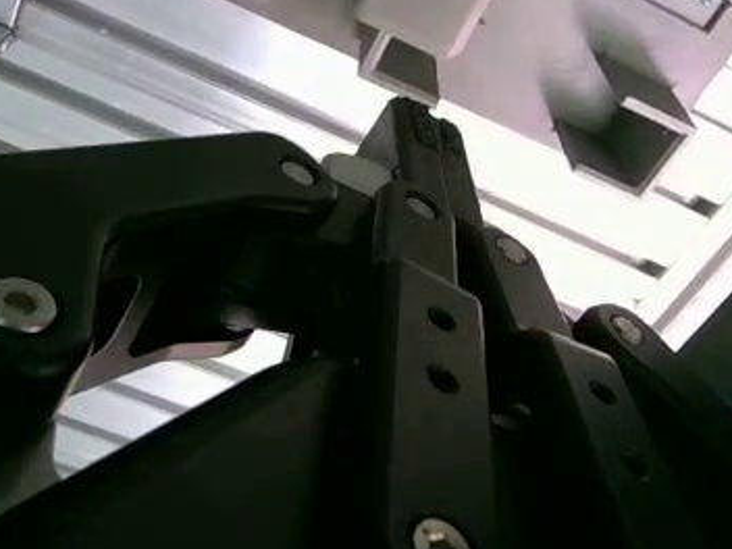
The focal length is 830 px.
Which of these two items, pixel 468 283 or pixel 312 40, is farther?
pixel 312 40

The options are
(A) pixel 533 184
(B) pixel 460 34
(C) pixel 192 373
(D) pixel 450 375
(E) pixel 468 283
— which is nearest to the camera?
(D) pixel 450 375

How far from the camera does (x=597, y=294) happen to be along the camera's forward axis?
414mm

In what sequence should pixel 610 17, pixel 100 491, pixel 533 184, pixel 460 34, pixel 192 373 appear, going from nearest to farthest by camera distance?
pixel 100 491
pixel 460 34
pixel 610 17
pixel 533 184
pixel 192 373

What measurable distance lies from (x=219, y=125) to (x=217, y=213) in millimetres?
270

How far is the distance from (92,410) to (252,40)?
245mm

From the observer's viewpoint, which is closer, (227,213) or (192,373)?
(227,213)

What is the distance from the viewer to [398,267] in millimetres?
100

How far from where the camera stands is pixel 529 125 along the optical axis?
0.353m

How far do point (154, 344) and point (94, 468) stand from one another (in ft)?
0.131

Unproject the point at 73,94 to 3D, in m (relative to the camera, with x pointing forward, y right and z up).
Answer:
(0.354, -0.129, 0.079)

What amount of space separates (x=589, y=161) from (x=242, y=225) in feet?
0.809

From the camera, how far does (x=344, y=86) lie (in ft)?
1.145

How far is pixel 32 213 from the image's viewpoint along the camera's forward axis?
8.5cm

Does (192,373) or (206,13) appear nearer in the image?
(206,13)

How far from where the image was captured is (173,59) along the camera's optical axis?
34.4cm

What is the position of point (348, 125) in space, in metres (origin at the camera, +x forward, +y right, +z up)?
(0.360, -0.008, 0.066)

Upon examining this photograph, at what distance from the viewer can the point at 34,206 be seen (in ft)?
0.283

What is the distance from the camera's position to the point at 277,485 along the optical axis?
2.91 inches

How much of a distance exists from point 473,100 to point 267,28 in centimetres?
9.2

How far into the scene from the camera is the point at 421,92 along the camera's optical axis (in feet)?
0.997

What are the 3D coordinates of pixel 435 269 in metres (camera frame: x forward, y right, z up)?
(0.108, 0.009, 0.001)

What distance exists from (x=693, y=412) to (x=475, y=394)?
4.0 cm
